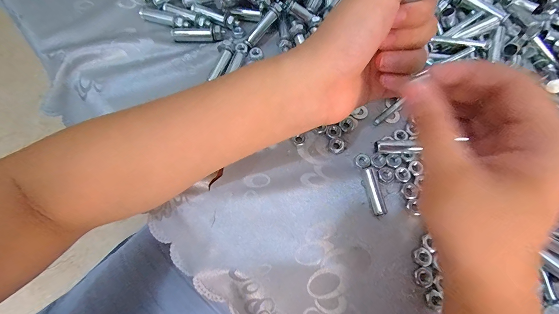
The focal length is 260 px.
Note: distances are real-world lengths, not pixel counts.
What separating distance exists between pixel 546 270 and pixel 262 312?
216 mm

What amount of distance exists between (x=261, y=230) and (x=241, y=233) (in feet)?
0.054

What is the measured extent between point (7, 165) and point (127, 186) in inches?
3.28

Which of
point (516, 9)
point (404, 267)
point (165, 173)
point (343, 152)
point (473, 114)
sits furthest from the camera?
point (516, 9)

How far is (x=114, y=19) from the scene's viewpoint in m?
0.281

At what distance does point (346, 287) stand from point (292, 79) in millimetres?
157

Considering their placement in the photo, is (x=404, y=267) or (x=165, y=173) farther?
(x=404, y=267)

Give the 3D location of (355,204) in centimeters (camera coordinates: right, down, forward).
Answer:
(6.4, 4.0, 21.7)

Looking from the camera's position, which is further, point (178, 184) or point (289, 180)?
point (289, 180)

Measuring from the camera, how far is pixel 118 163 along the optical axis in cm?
17.2

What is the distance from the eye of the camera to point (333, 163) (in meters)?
0.230

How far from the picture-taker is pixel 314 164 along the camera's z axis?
229 mm

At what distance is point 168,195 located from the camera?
199 millimetres

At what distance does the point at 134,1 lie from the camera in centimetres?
28.9

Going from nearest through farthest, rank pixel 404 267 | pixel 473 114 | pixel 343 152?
pixel 473 114
pixel 404 267
pixel 343 152

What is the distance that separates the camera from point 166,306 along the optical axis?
0.326 m

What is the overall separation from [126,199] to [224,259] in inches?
3.37

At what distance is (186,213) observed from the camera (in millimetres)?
215

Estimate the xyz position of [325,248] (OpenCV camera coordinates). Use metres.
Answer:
(0.037, 0.072, 0.205)

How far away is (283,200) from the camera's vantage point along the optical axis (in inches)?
8.52

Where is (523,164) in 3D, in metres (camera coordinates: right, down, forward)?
(0.111, 0.003, 0.117)

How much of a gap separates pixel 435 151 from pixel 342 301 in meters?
0.130

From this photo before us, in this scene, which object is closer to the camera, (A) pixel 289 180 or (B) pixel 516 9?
(A) pixel 289 180
